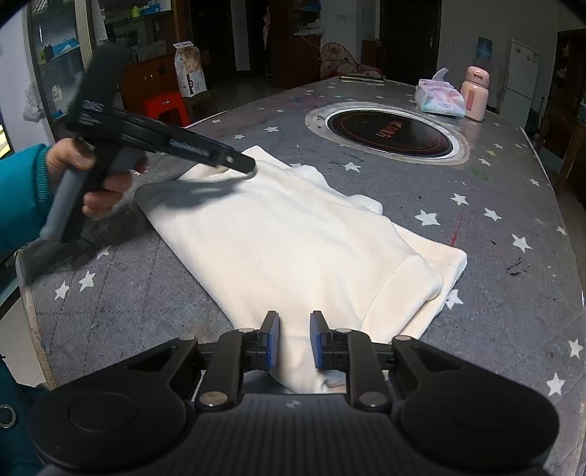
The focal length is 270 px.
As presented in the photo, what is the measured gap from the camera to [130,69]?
1.458m

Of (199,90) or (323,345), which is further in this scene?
(199,90)

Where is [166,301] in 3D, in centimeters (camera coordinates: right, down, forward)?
(-10.0, 3.8, 19.6)

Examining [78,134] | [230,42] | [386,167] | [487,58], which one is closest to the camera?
[78,134]

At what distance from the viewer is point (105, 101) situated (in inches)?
5.82

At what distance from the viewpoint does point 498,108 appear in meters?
2.800

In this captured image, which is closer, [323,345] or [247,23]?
[323,345]

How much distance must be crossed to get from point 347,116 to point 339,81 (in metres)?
0.400

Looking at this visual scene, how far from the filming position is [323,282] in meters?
0.169

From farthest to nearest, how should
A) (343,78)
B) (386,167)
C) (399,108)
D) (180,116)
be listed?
(180,116) > (343,78) > (399,108) > (386,167)

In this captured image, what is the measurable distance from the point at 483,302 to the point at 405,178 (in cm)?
19.0

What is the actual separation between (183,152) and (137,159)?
0.058m

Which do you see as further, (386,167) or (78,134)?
(386,167)

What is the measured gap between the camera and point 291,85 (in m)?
3.383

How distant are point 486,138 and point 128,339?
0.710 meters

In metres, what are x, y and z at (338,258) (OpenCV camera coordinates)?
(0.031, 0.003, 0.178)

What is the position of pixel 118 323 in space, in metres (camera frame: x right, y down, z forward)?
(-0.139, 0.056, 0.181)

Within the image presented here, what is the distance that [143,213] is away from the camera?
263 mm

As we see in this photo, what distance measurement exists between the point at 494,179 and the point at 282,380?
41.5 cm

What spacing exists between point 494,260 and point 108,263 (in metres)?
0.384

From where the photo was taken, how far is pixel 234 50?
146.25 inches

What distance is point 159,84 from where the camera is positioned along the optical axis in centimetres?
171.5

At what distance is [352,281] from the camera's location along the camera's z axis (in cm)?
16.7
